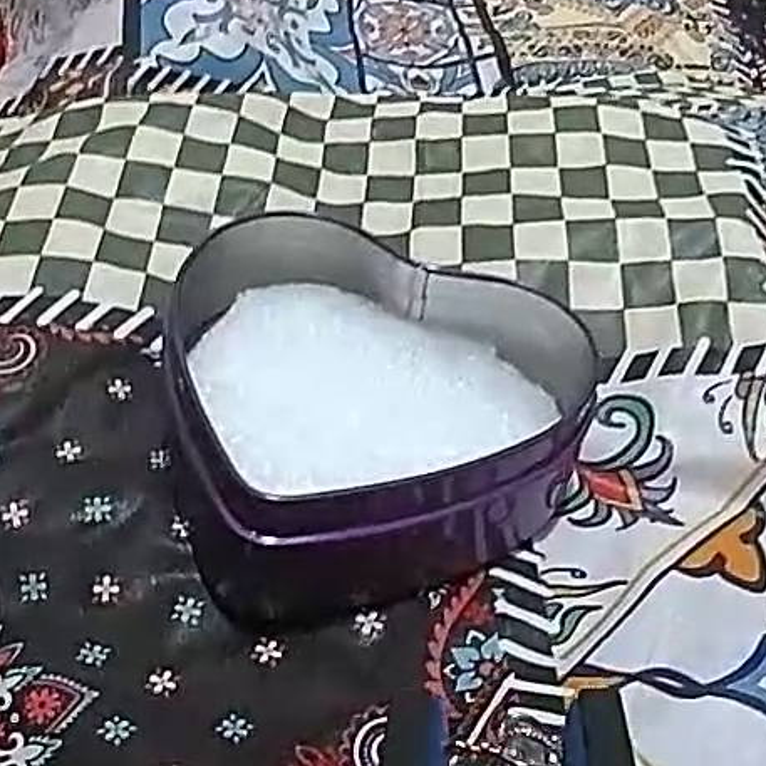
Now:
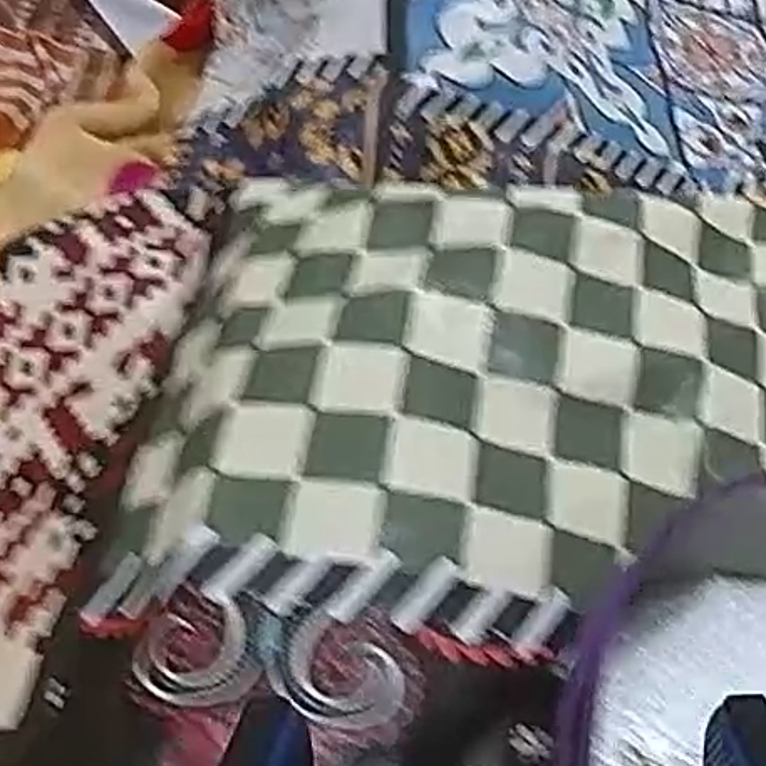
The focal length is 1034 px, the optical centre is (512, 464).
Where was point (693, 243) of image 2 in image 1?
[280, 120]
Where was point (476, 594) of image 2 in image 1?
[91, 306]
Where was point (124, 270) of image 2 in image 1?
out of view
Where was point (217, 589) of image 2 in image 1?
out of view
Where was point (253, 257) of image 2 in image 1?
out of view
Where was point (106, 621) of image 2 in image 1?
out of view
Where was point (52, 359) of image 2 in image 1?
out of view
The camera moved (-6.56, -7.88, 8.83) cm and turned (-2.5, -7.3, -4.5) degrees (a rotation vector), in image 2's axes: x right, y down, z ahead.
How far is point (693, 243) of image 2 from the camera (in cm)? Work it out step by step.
In image 1: (280, 120)
Lens distortion: too large to triangulate
Depth by eye ≈ 22.7 cm
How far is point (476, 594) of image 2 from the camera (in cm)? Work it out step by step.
In image 1: (91, 306)
Lens distortion: too large to triangulate
Depth by eye ≈ 16.6 cm
